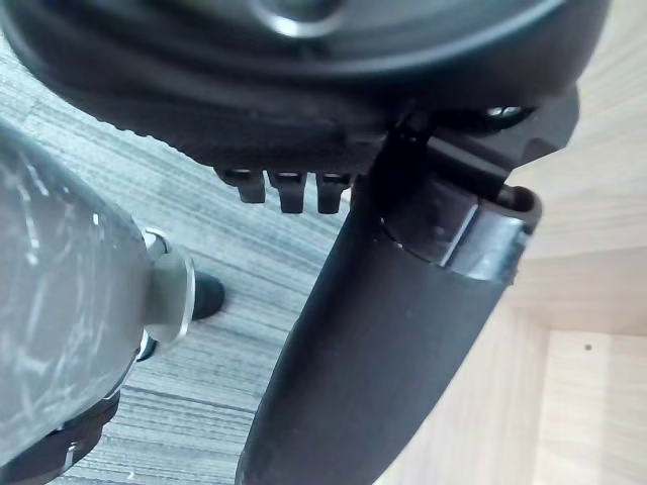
The distance between the lens and the point at [535, 361] is 60 cm.
The point at [620, 83] is at a depth of 20 cm.
The point at [620, 83] lies at a distance from the point at [217, 443] of about 56 cm.
From the viewpoint of this photo, the point at [77, 302] is 11 cm away.
Looking through the camera, the point at [396, 433] is about 6 cm away.
As the crow flies, the point at [396, 433] to the point at [77, 302] is 12 cm.
